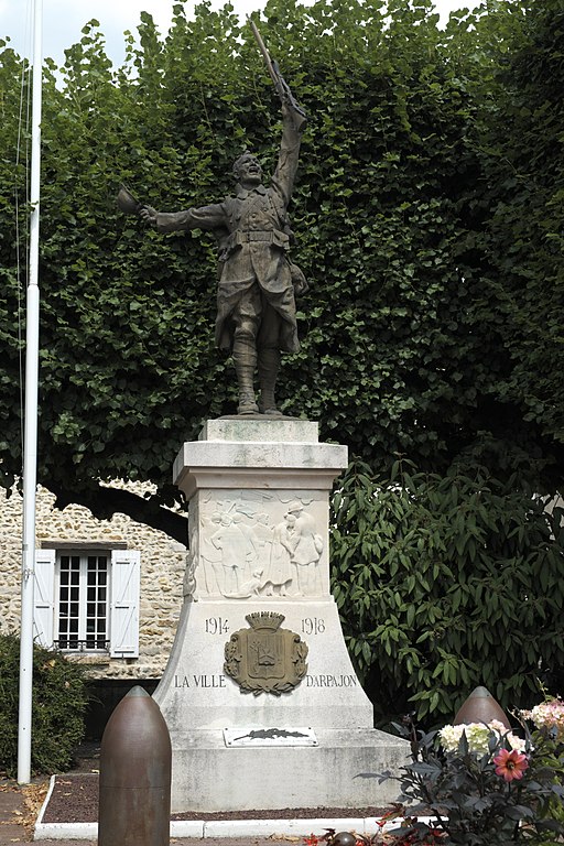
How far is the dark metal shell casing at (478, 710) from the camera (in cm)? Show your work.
Edges: (453, 723), (509, 723)
Physical span ≈ 22.9 cm
Apparent span = 509 - 453 = 56 px
Focal length ≈ 1190 px
Distance from the camera = focal length × physical span / apparent span = 1190 × 22.9 / 56 = 486.6 cm
